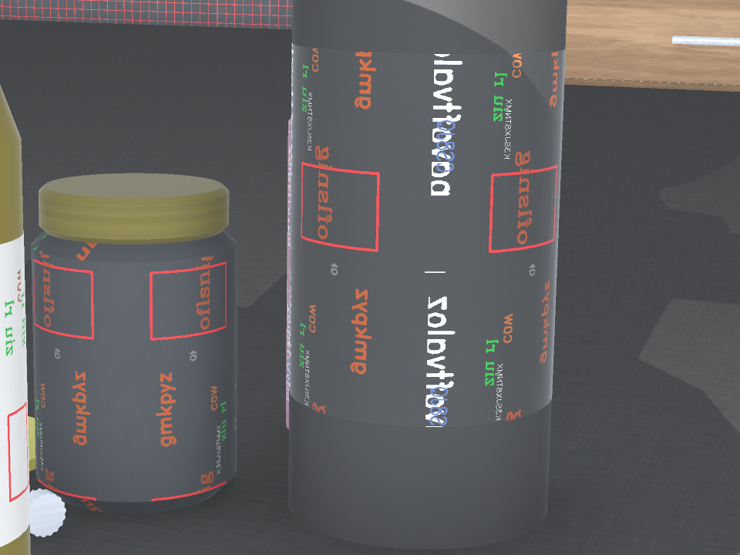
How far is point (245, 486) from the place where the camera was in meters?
0.59

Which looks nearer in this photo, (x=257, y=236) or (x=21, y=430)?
(x=21, y=430)

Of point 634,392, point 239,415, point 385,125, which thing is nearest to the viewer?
point 385,125

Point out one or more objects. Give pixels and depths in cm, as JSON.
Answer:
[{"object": "jar", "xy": [134, 341], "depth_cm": 54.4}]

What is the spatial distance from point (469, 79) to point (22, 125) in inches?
50.08

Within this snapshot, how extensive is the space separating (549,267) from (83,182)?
0.526 feet

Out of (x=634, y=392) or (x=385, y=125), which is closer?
(x=385, y=125)

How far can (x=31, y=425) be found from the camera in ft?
2.12

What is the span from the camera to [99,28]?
3572mm

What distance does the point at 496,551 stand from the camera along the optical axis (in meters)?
0.53

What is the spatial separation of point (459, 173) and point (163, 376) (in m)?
0.12

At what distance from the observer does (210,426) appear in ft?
1.85

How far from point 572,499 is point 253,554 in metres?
0.12

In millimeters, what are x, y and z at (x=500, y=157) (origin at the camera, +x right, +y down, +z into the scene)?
(40, -36, 514)

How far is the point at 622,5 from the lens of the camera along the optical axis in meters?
2.29

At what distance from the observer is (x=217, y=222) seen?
0.56 m

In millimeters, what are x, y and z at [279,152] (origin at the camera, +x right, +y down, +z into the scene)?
(-82, -113, 1532)

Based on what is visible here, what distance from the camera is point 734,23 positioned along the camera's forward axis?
2.25 metres
